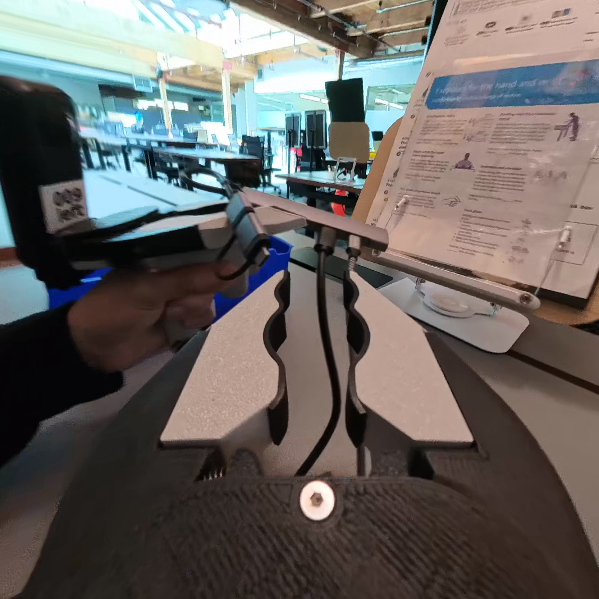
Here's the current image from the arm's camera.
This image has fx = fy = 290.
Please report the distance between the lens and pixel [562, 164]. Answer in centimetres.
31.7
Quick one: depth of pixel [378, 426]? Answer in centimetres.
6.7
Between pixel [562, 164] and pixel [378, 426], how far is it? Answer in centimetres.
42.3
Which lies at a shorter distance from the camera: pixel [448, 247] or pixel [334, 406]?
pixel [334, 406]
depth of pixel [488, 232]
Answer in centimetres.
35.2
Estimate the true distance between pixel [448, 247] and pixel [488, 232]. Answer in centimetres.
4.8
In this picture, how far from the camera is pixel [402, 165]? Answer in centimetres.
43.1
